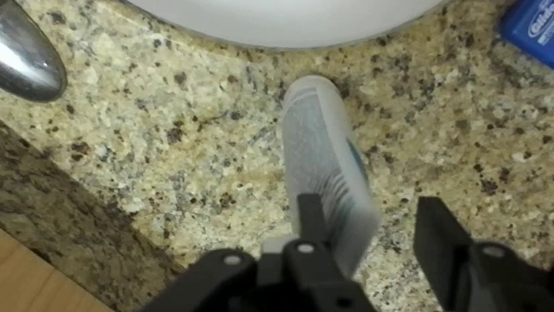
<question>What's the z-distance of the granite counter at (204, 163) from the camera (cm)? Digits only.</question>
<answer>34.8</answer>
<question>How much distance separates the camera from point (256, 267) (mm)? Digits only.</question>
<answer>121</answer>
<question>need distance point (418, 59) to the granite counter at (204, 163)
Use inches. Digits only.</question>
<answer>6.3</answer>
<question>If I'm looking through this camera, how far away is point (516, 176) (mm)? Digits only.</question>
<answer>343</answer>
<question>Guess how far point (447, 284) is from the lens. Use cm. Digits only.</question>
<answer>14.3</answer>
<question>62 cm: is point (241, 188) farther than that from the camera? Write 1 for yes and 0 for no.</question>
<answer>0</answer>
